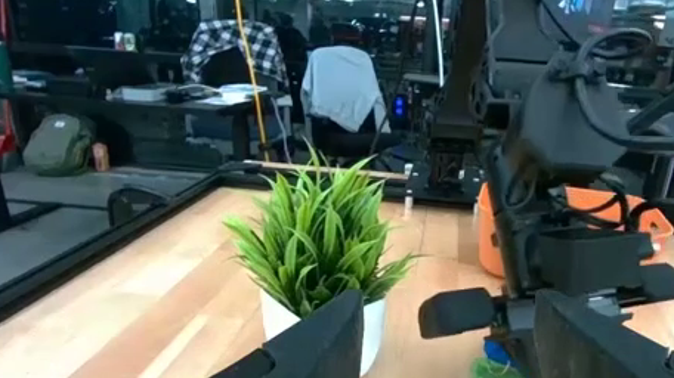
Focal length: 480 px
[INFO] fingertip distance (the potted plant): 0.196 meters
